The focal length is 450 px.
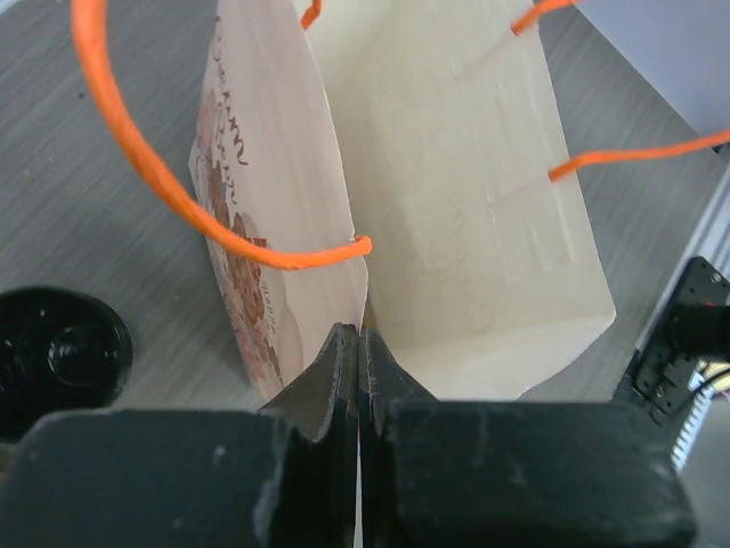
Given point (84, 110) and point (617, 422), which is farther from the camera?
point (84, 110)

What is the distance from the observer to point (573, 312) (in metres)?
0.202

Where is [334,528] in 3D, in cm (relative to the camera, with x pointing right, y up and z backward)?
(-0.5, -4.0, -7.1)

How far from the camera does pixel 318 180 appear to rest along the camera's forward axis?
0.492 ft

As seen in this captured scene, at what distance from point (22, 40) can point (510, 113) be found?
1.365ft

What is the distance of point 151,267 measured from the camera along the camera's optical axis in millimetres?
389

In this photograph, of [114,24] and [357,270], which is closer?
[357,270]

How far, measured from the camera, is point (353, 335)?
13.0cm

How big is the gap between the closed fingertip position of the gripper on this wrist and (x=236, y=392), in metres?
0.285

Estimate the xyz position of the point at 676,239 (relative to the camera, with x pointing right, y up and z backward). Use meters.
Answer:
(0.400, 0.048, -0.571)

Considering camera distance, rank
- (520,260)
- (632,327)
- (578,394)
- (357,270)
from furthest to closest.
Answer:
(632,327) > (578,394) > (520,260) > (357,270)

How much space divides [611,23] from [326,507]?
707mm

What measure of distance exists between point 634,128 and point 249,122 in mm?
571

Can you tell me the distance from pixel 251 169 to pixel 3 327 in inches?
8.38

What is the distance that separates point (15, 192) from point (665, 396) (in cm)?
69.7

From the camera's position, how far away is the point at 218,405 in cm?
39.2

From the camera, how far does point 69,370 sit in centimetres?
33.6

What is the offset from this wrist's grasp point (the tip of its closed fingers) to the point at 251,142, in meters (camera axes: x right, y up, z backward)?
(-0.043, 0.073, -0.033)

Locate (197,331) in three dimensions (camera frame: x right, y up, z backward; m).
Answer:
(-0.148, -0.049, -0.394)

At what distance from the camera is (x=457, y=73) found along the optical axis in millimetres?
238

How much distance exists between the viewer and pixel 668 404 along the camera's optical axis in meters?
0.527

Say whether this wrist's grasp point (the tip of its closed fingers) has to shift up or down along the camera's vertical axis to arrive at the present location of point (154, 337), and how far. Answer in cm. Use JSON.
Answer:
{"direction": "down", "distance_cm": 3.4}

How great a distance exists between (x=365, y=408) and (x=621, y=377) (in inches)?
21.30

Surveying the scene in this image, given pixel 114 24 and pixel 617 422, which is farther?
pixel 114 24

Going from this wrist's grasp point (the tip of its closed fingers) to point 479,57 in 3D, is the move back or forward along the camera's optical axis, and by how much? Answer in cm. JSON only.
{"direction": "forward", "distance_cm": 8.1}

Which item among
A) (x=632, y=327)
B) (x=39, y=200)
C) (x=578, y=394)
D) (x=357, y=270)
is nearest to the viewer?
(x=357, y=270)

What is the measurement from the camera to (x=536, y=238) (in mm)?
213
